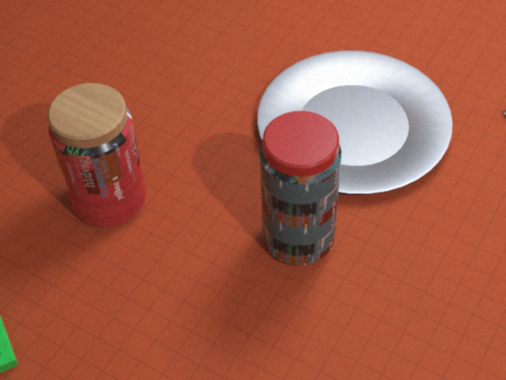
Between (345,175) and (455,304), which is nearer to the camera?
(455,304)

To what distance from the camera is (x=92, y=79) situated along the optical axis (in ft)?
3.156

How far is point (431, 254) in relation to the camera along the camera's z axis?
2.633ft

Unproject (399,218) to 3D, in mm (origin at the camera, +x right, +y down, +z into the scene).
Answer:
(145, 28, 829)

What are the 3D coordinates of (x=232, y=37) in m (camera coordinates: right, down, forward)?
(-0.025, -0.181, 0.999)

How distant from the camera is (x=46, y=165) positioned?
0.885 meters

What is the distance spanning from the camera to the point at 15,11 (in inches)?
40.94

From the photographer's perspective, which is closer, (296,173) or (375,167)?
(296,173)

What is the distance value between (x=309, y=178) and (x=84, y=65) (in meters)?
0.395

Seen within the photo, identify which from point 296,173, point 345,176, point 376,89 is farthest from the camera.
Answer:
point 376,89

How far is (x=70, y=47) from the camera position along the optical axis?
0.996m

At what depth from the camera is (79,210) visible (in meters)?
0.820

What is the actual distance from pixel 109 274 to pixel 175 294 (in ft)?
0.226

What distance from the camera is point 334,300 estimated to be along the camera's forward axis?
77.4cm

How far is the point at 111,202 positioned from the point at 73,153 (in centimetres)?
7.5

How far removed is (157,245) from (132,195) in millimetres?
54

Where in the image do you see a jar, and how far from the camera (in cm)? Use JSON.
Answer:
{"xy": [300, 186], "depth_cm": 69.8}

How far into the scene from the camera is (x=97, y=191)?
0.783 meters
